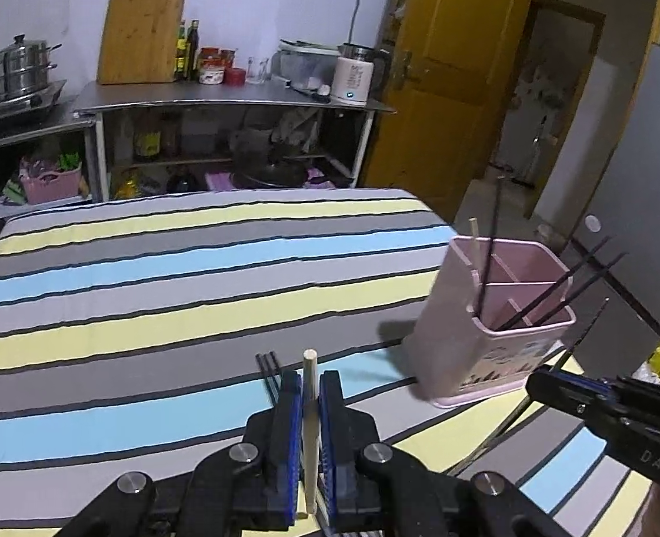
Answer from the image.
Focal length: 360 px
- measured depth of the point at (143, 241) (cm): 43.9
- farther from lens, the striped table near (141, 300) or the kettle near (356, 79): kettle
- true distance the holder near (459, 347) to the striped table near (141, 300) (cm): 32.9
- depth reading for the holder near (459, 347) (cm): 30.3
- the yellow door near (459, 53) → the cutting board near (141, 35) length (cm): 140.4
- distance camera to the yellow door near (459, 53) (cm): 143.7
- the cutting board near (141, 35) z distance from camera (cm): 105.9
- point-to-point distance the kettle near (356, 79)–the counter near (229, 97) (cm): 47.4
